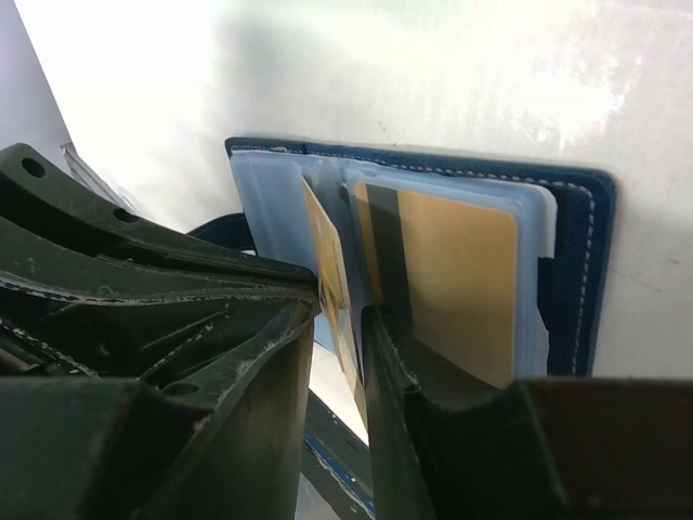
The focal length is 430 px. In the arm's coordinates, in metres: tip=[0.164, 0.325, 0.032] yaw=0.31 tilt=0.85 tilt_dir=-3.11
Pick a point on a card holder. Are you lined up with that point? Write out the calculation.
Card holder: pixel (571, 276)
Where the gripper would land if lowered vertically: (356, 297)
Gap right in the picture ≈ 0.061 m
Gap up in the picture ≈ 0.044 m
Picture right, in the arm's axes = (cos(yaw), sin(yaw)) = (cos(0.31), sin(0.31)) = (0.952, 0.305)
Picture up, in the arm's axes = (-sin(yaw), cos(yaw)) = (-0.305, 0.952)
Move = gap right × picture right + gap up × picture up = 0.061 × (0.952, 0.305) + 0.044 × (-0.305, 0.952) = (0.045, 0.060) m
Goal = tip + move = (0.164, 0.325) + (0.045, 0.060) = (0.209, 0.385) m
Length of the move = √(0.045² + 0.060²) = 0.075 m
Lined up (within 0.02 m)? 0.075 ≥ 0.02, so no
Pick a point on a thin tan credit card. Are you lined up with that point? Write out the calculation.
Thin tan credit card: pixel (441, 255)
Where the gripper would land if lowered vertically: (356, 297)
Gap right in the picture ≈ 0.030 m
Gap up in the picture ≈ 0.035 m
Picture right, in the arm's axes = (cos(yaw), sin(yaw)) = (cos(0.31), sin(0.31)) = (0.952, 0.305)
Picture up, in the arm's axes = (-sin(yaw), cos(yaw)) = (-0.305, 0.952)
Move = gap right × picture right + gap up × picture up = 0.030 × (0.952, 0.305) + 0.035 × (-0.305, 0.952) = (0.018, 0.042) m
Goal = tip + move = (0.164, 0.325) + (0.018, 0.042) = (0.182, 0.367) m
Length of the move = √(0.018² + 0.042²) = 0.046 m
Lined up (within 0.02 m)? 0.046 ≥ 0.02, so no
